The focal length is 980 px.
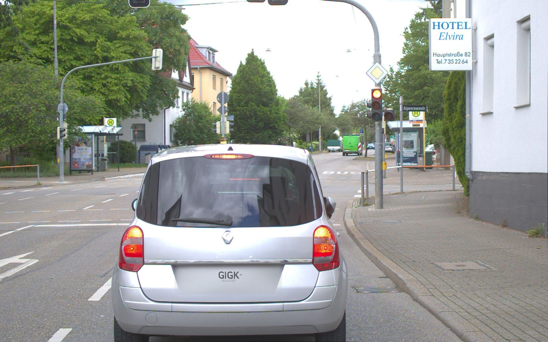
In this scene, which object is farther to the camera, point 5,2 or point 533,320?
point 5,2

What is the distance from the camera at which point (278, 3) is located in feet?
79.1

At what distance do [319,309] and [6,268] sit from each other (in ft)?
24.5

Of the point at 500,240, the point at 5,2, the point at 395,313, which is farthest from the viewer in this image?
the point at 5,2

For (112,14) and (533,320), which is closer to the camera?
(533,320)

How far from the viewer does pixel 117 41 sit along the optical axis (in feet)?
213

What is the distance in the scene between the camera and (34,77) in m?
54.3

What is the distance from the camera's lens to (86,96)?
53073mm

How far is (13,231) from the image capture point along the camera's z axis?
19159 millimetres

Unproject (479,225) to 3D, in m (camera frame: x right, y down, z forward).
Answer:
(3.83, 1.06, 18.08)

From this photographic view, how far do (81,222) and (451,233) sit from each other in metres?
8.54

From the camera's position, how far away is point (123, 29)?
219 ft

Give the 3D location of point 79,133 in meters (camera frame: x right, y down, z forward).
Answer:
(-10.45, -1.82, 53.00)

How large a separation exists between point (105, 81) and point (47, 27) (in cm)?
558

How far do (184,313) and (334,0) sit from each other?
18.7 m

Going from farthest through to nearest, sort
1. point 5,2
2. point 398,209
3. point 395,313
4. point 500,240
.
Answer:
point 5,2
point 398,209
point 500,240
point 395,313

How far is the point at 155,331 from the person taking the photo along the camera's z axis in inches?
255

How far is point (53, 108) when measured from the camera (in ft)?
168

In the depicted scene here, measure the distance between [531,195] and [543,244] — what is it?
167cm

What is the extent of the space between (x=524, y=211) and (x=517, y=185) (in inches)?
24.4

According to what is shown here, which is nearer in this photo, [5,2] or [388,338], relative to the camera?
[388,338]

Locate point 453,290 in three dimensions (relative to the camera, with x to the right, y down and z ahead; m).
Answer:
(1.89, 1.28, 10.25)

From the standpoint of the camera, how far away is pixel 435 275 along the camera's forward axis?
37.1 feet
